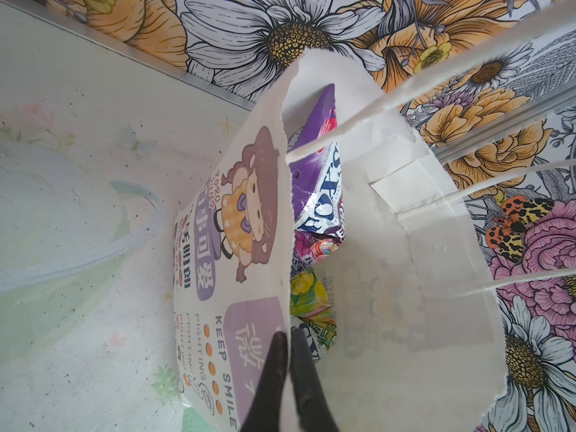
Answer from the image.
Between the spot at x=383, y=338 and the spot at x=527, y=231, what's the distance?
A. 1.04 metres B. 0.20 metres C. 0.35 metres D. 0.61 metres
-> D. 0.61 metres
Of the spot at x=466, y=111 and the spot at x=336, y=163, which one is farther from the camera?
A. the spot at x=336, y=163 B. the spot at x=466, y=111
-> B. the spot at x=466, y=111
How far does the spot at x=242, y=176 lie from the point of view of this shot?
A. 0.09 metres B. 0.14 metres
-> B. 0.14 metres
